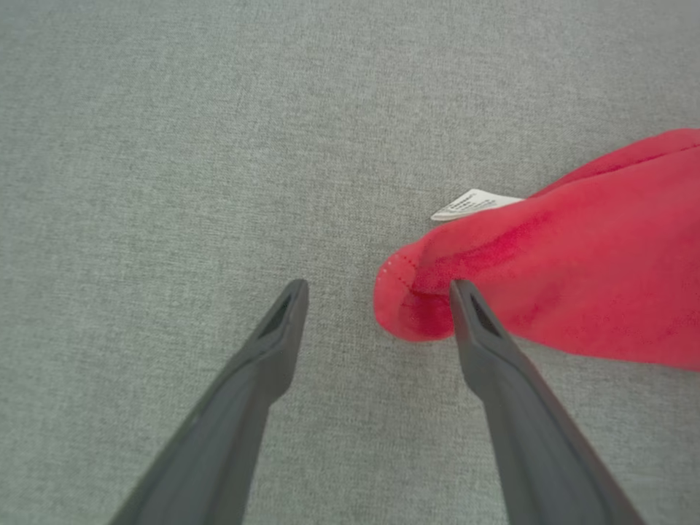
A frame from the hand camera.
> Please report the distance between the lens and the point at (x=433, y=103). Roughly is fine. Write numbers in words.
Sixteen centimetres.
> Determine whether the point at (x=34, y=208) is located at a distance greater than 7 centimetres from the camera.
Yes.
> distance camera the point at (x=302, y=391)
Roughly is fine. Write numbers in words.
Thirteen centimetres.
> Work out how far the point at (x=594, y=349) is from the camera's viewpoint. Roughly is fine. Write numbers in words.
Thirteen centimetres.
